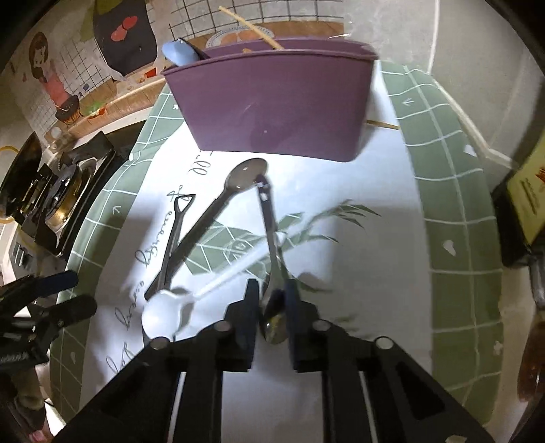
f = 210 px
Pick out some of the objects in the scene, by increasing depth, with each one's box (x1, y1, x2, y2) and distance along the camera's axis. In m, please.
white plastic spoon: [142, 232, 287, 339], 0.137 m
purple plastic bin: [163, 39, 377, 162], 0.139 m

